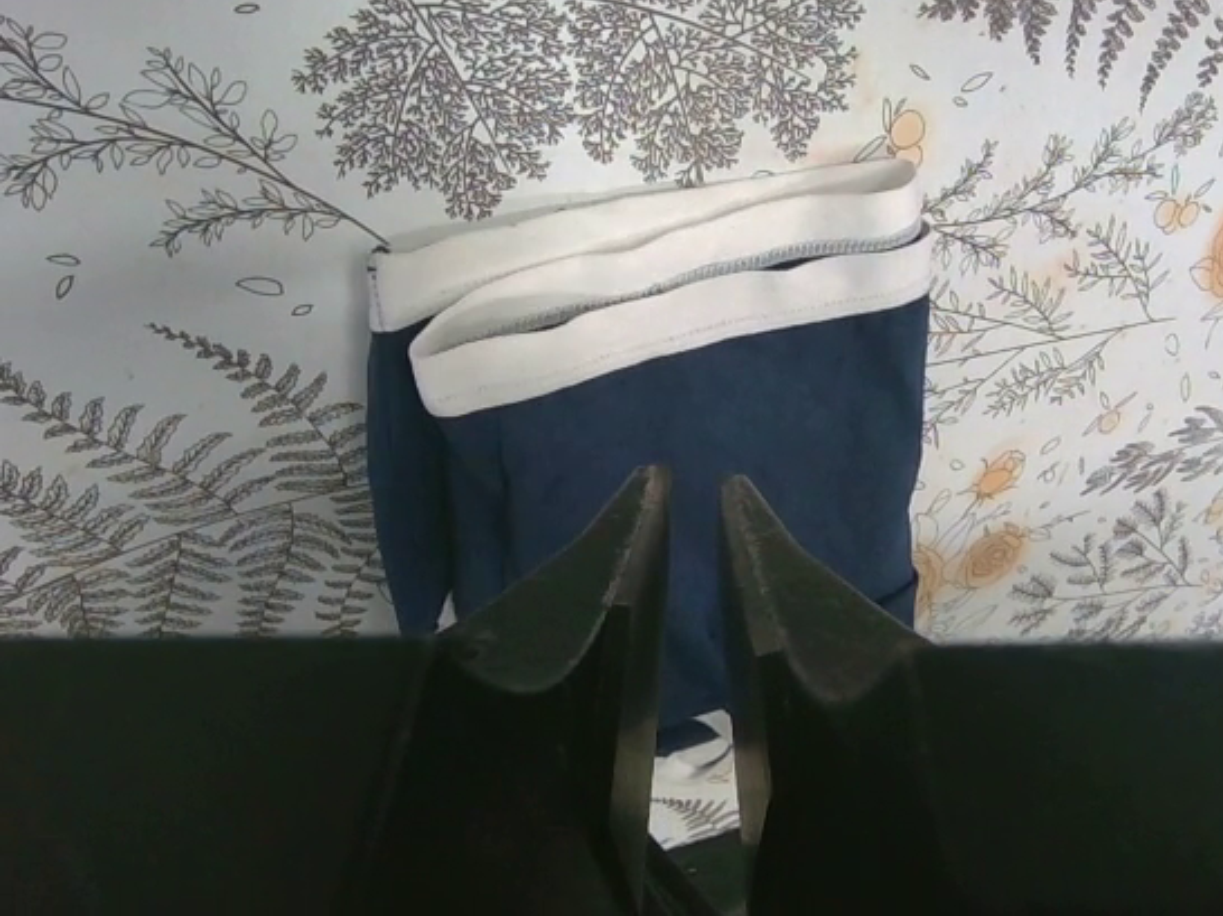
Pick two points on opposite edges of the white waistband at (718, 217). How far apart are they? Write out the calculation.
Physical size ≈ 13.6 cm
Edge pixels: (370, 291), (913, 176)
Size in pixels = √((913 − 370)² + (291 − 176)²) = 555 px
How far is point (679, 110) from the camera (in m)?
0.195
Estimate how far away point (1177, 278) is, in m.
0.287
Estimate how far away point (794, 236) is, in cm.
21.3
